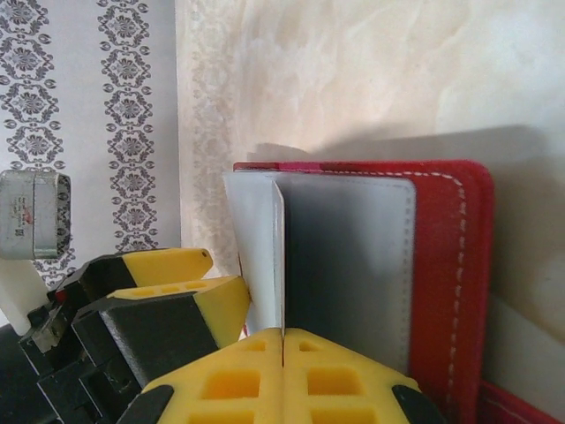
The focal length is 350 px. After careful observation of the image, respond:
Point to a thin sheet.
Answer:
(281,257)

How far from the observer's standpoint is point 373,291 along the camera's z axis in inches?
3.26

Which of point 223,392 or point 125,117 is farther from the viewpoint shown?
point 125,117

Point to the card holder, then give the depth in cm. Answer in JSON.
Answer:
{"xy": [450, 265], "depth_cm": 6.2}

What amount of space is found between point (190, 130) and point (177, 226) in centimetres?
26.7

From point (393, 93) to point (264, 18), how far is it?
108mm

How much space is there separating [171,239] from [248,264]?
0.50m

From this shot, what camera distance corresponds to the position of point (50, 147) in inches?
20.63

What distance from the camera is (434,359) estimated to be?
6.7 cm

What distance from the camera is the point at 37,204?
0.16 m

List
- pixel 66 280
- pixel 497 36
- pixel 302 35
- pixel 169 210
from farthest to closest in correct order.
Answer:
pixel 169 210
pixel 66 280
pixel 302 35
pixel 497 36

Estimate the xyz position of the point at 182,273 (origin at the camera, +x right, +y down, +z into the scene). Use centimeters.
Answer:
(-7.6, 4.4, 26.3)

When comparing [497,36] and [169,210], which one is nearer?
[497,36]

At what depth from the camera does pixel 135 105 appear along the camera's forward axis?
0.55 m

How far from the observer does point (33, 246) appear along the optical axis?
16.0 centimetres

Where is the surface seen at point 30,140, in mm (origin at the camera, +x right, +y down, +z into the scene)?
(-375, -113, 511)

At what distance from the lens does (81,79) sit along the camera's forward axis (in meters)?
0.52

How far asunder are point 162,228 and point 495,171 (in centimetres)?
61.5

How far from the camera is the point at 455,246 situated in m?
0.06
